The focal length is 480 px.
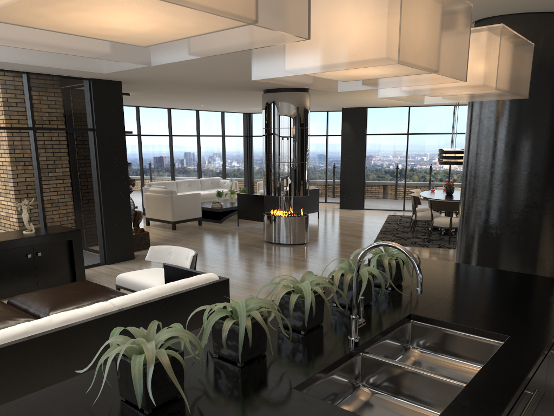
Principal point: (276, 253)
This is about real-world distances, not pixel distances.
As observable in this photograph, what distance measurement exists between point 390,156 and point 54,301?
10406mm

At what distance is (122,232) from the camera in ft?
24.6

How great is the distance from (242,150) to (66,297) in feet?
37.3

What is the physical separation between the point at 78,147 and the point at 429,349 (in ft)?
20.4

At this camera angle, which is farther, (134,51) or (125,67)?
(125,67)

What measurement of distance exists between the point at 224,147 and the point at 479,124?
11.3m

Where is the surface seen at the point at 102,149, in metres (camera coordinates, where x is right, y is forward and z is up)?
(-2.58, 7.06, 1.54)

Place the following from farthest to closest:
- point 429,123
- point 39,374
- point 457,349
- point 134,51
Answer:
point 429,123 → point 39,374 → point 457,349 → point 134,51

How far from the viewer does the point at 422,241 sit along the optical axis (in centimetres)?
897

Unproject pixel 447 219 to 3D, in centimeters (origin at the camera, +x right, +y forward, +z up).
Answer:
(317, 886, 64)

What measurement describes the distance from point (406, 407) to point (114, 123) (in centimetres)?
662

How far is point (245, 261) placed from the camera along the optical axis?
7552 millimetres

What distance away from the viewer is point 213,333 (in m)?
1.74

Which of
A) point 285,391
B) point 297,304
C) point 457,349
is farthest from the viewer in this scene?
point 457,349

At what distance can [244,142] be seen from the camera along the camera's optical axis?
1508 cm

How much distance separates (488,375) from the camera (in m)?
1.61

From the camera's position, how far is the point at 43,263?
6017mm

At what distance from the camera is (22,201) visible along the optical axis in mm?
5929

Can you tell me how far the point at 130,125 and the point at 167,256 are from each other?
7516mm

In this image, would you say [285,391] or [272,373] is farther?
[272,373]

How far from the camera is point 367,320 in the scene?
6.92 ft

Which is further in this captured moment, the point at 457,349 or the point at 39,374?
the point at 39,374

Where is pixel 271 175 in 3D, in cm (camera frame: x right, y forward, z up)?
(-10, 858, 141)
